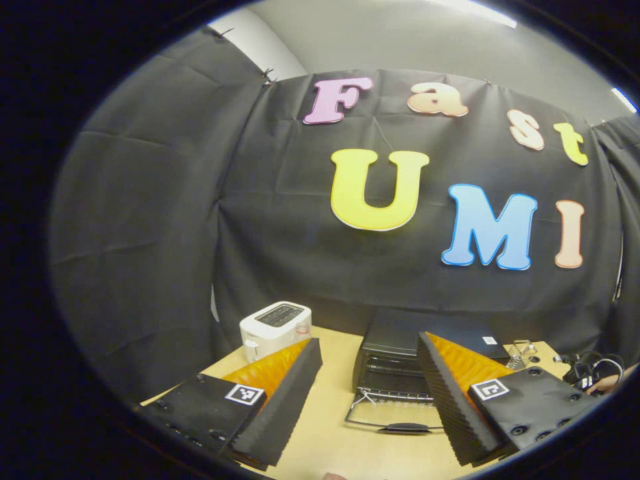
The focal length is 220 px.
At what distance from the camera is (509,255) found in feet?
1.675

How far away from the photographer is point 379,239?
2.252 feet

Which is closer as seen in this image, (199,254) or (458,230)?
(458,230)

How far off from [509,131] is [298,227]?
96.3 cm

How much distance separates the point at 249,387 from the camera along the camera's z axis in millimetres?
74

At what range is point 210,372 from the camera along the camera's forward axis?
0.418 meters

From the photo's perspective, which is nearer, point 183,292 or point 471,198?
point 471,198

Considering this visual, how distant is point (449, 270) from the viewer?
1.982 ft

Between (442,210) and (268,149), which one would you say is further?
(268,149)

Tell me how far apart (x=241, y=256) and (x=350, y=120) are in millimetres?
781

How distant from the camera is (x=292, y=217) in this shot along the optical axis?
0.796 metres

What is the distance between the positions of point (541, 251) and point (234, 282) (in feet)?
4.058

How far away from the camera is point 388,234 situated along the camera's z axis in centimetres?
67.5

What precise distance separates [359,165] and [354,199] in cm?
14.6

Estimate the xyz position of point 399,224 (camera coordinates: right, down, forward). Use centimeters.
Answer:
(25.9, -6.0, 66.2)

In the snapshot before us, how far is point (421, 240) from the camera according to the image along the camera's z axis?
0.638m

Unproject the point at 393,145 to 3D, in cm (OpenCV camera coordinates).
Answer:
(25.2, -40.1, 67.9)

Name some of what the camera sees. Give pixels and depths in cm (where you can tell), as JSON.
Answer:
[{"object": "table", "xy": [329, 413]}, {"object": "oven", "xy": [402, 359], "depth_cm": 34.0}]
